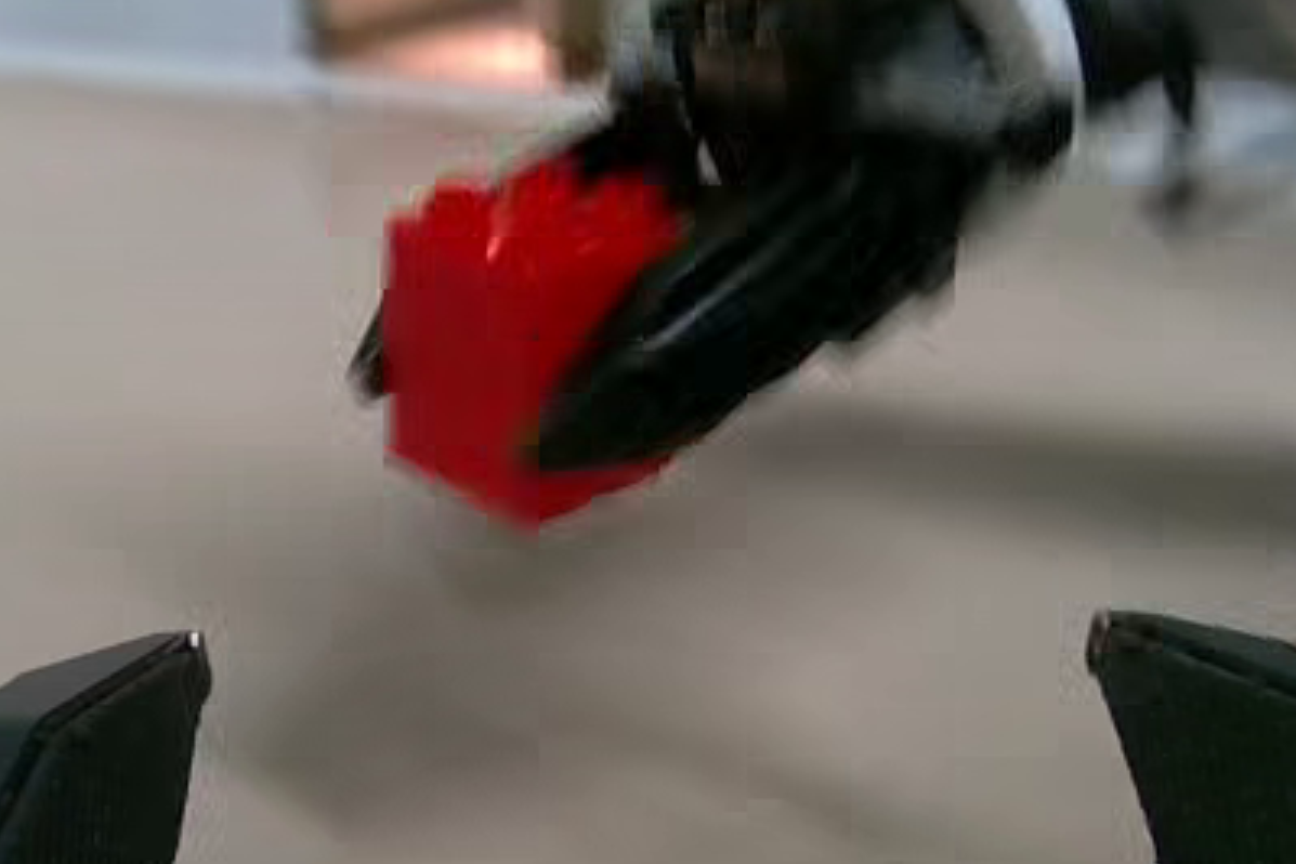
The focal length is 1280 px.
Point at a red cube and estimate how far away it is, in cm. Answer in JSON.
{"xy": [508, 274], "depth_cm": 18.3}
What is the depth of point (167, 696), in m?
0.09
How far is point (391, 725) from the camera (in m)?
0.23
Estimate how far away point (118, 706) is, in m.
0.08
